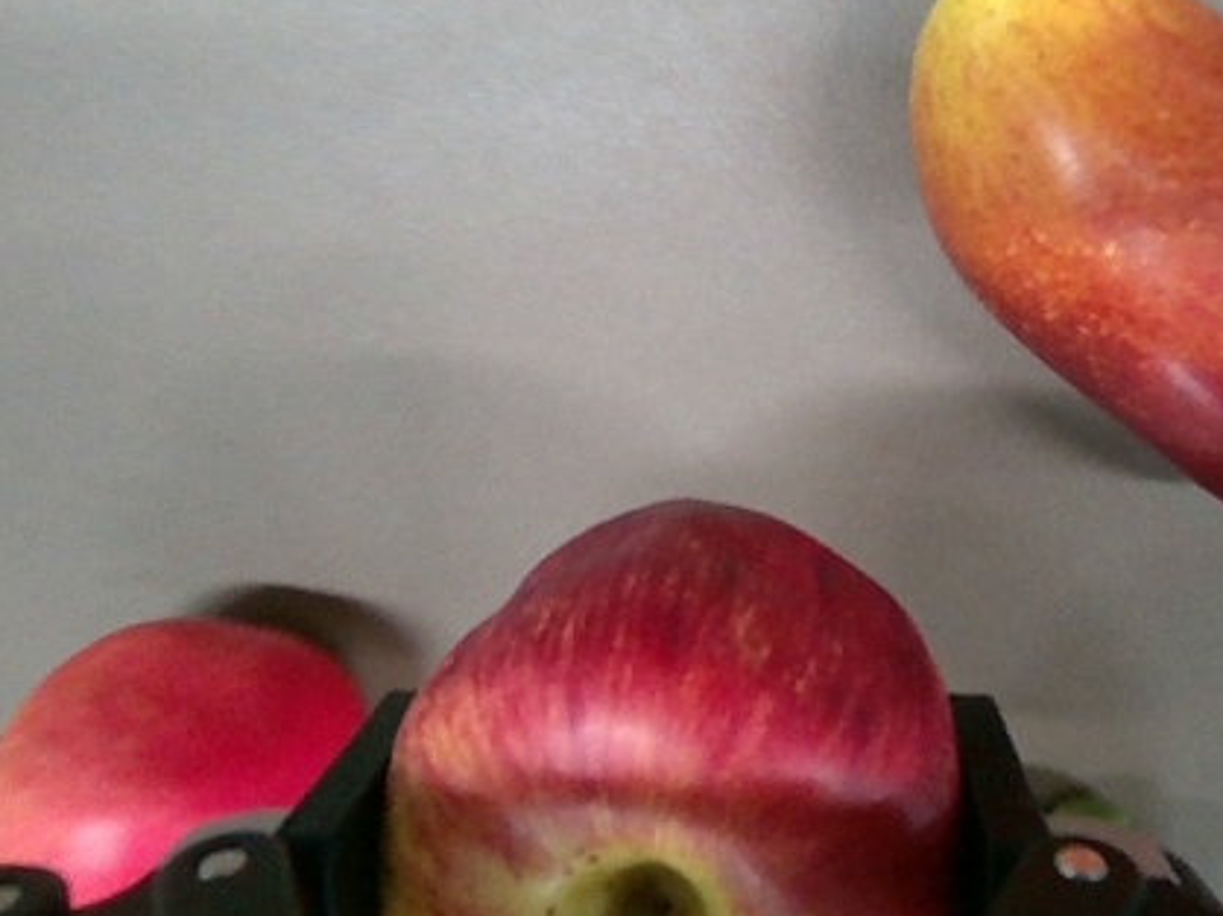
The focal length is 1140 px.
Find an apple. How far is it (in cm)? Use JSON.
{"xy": [674, 776], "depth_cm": 11.3}
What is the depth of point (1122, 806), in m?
0.251
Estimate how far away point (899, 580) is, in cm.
24.7
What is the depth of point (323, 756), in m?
0.234
